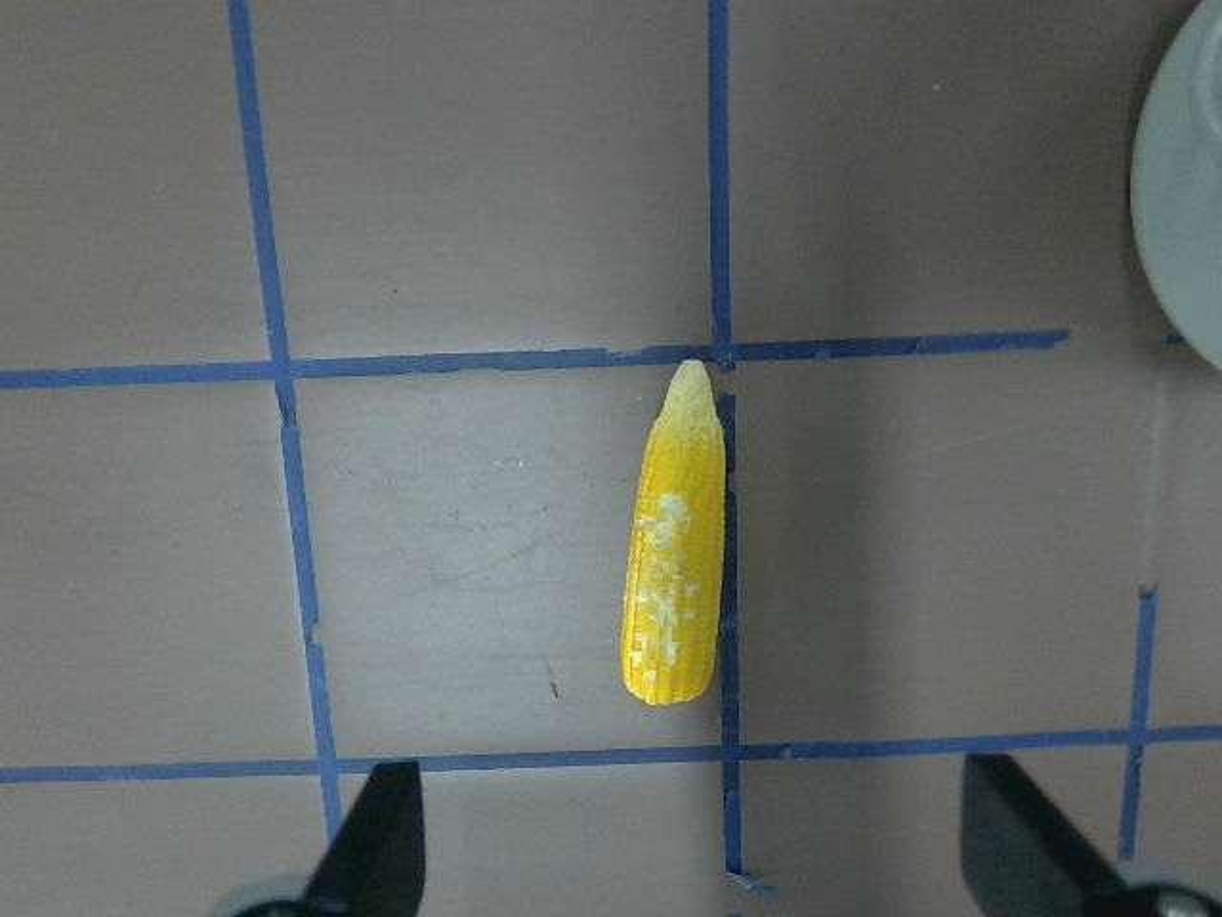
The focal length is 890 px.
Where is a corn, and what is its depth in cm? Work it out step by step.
Pixel: (673, 593)
Edges: (663, 703), (693, 362)
Span in the image = sqrt((693 - 663)**2 + (703 - 362)**2) = 342 px
Actual span ~ 17.8 cm
Distance = focal length * actual span / span in the image = 890 * 17.8 / 342 = 46.3 cm
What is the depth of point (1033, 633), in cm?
49.9
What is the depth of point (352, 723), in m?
0.52
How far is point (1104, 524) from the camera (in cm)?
48.4
